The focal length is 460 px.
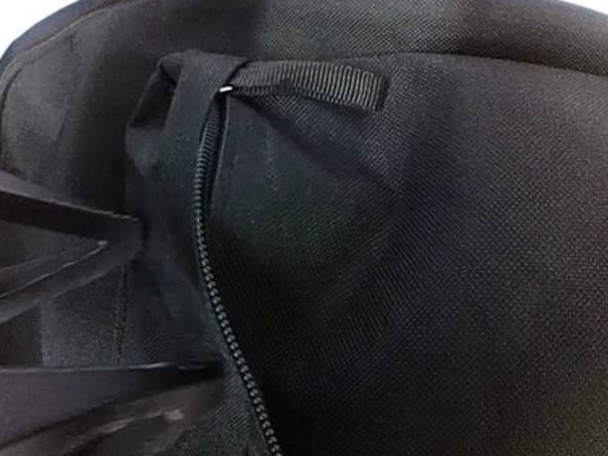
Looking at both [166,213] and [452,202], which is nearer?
[452,202]

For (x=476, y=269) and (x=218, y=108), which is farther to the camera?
(x=218, y=108)

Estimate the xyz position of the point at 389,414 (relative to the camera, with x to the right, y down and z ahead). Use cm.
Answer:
(2.0, 4.4, 10.1)

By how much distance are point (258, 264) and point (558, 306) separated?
0.262ft

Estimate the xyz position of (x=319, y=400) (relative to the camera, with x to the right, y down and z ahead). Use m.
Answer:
(0.004, 0.043, 0.111)

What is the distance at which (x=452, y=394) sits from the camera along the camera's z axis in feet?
0.319

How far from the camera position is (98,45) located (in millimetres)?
180

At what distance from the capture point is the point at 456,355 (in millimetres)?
101

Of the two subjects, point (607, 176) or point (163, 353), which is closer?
point (607, 176)

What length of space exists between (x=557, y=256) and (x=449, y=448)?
0.166ft

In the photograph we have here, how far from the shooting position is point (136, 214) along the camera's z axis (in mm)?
160

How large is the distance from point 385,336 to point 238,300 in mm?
44

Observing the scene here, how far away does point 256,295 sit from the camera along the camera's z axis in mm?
128

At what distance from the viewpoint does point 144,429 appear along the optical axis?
0.096 metres

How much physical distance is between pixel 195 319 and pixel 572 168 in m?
0.118

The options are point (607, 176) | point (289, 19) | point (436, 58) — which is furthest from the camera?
point (289, 19)

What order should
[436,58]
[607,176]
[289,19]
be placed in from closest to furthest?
1. [607,176]
2. [436,58]
3. [289,19]

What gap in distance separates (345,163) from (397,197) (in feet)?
0.061

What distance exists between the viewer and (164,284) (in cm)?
15.3

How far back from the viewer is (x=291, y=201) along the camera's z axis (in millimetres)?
130

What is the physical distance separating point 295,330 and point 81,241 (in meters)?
0.082

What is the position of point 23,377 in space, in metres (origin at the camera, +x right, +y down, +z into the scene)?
(-0.052, 0.027, 0.072)

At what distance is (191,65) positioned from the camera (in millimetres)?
145
